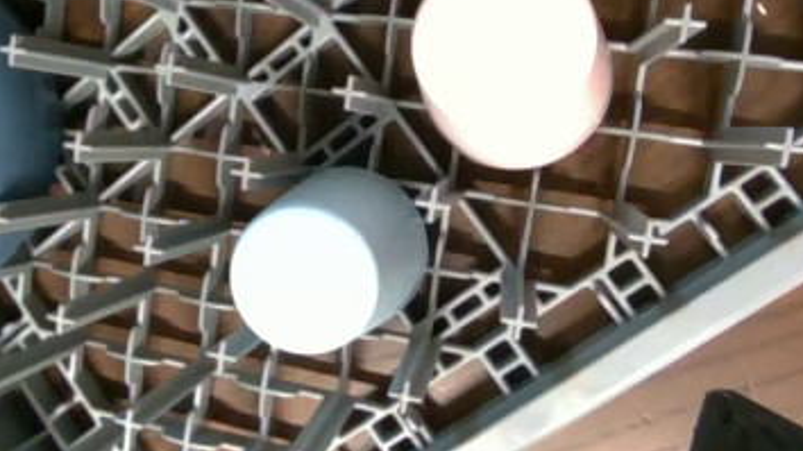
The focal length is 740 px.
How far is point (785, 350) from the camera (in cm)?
32.7
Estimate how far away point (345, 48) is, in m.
0.352
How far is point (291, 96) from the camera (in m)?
0.367
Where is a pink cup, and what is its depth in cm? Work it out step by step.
Location: (509, 41)
Endpoints: (423, 89), (600, 30)
Size in pixels = √((600 - 423)² + (89 - 30)²) = 187 px
Actual size ≈ 5.7 cm
Depth = focal length × actual size / size in pixels = 740 × 5.7 / 187 = 22.6 cm
